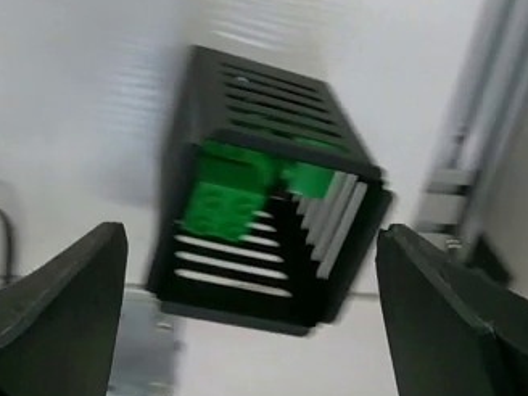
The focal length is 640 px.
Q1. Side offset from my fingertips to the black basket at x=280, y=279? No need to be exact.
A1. That's 1 cm right.

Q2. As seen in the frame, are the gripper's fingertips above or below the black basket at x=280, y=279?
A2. The gripper's fingertips appear above the black basket at x=280, y=279 in the frame.

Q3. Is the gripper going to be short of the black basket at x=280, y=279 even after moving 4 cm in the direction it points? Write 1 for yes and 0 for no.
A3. 1

